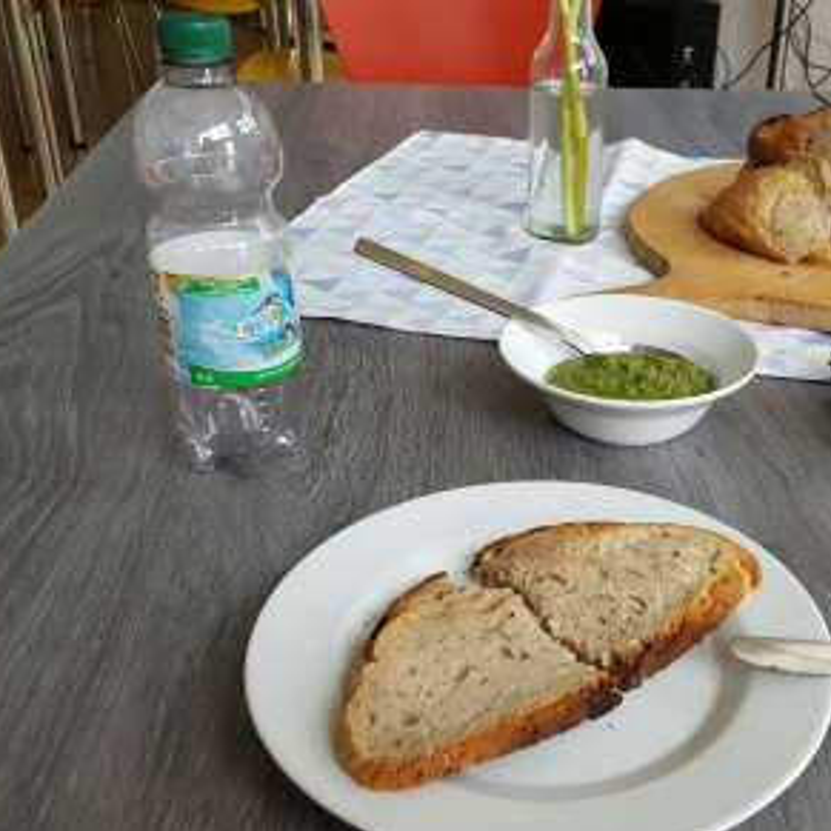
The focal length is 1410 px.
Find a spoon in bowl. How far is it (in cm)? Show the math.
Location: (504, 304)
Opposite edges: (355, 247), (681, 358)
Apparent size = sqrt((681 - 355)^2 + (358 - 247)^2) = 344 px
Real size ≈ 15.8 cm
Depth = focal length * real size / apparent size = 1410 * 15.8 / 344 = 64.8 cm
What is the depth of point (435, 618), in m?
0.47
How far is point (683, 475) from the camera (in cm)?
59.3
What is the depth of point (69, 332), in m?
0.66
